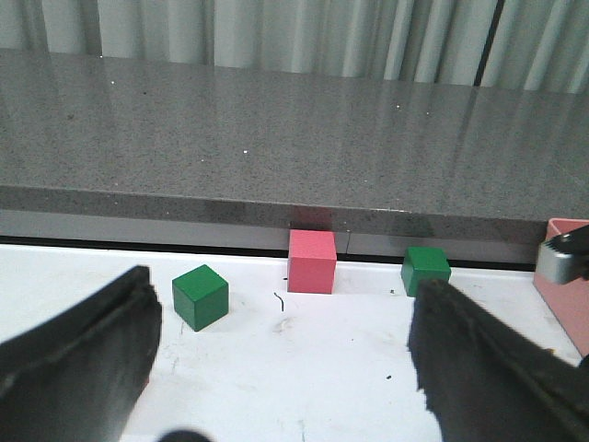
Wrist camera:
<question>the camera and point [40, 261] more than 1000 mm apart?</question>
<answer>No.</answer>
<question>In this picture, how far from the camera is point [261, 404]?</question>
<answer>457 mm.</answer>
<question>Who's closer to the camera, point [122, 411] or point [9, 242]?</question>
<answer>Point [122, 411].</answer>
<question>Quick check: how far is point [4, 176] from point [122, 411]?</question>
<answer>635 mm.</answer>
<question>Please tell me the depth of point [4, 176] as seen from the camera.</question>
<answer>614 mm.</answer>
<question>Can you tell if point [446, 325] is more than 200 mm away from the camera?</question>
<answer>No.</answer>
